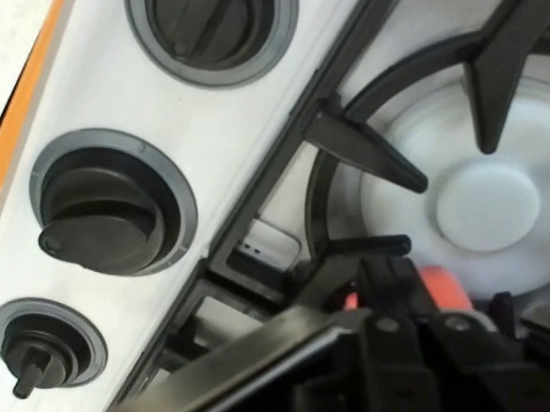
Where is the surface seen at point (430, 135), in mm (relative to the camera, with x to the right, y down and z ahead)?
(45, -20, 174)

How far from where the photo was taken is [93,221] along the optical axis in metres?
0.196

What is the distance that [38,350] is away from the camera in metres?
0.241

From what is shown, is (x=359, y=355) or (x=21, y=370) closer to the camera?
(x=359, y=355)

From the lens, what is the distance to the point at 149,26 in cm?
17.4

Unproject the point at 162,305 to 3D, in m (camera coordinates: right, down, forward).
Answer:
(-0.043, 0.039, 0.234)

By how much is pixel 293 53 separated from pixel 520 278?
104mm

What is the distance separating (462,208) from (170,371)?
0.404ft

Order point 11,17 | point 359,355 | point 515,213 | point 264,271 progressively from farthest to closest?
point 11,17
point 264,271
point 515,213
point 359,355

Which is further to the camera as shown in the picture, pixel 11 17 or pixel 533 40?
pixel 11 17

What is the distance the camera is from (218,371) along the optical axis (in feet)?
0.355

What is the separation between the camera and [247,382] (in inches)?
4.09

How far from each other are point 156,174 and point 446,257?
0.099 metres

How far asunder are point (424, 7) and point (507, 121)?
0.128ft

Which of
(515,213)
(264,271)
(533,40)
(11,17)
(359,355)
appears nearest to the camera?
(359,355)

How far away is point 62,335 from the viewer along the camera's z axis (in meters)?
0.243

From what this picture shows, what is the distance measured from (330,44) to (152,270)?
0.106 meters

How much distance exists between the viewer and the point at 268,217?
0.209m

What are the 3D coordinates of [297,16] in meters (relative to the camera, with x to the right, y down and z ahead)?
(0.006, -0.051, 0.167)

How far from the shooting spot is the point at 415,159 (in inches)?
7.02

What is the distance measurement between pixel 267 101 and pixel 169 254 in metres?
0.068

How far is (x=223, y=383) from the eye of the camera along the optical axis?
0.338ft
